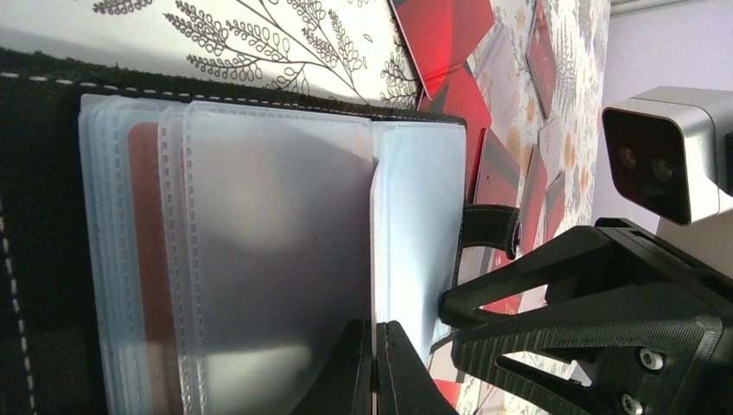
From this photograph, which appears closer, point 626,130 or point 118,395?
point 118,395

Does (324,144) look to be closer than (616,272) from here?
Yes

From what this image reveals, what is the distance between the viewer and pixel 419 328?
0.479ft

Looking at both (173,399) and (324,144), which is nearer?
(173,399)

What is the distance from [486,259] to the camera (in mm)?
220

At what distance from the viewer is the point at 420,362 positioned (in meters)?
0.069

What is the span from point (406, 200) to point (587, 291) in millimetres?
103

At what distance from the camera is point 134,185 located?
0.201 feet

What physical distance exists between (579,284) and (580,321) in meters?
0.044

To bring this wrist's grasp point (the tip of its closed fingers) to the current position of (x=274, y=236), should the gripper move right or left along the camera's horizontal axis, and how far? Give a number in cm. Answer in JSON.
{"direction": "left", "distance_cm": 2.3}

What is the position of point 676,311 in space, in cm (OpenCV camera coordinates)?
(9.9, 3.4, 11.8)

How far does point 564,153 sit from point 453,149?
0.323m

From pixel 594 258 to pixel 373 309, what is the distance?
0.110 metres

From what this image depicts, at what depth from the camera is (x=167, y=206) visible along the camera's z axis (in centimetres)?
6.5

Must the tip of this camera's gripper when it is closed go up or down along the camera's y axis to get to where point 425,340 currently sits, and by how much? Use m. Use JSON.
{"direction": "down", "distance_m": 0.021}

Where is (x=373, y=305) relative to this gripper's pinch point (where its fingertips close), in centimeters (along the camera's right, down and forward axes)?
(0.0, -0.5, 1.4)

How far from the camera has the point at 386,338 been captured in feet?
0.265

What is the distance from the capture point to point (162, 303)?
6.7 cm

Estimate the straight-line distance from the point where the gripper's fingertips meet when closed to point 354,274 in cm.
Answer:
2.1

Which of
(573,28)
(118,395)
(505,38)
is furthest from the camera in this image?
(573,28)

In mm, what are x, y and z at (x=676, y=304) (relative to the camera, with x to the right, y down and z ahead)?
(101, 32, 121)

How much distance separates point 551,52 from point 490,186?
18.5cm

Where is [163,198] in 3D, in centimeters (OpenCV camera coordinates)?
(-3.5, -0.1, 6.5)

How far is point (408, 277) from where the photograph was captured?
0.438ft

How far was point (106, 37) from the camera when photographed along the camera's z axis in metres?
0.063

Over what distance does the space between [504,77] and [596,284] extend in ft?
0.423

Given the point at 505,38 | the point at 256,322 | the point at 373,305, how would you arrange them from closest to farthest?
the point at 256,322 → the point at 373,305 → the point at 505,38
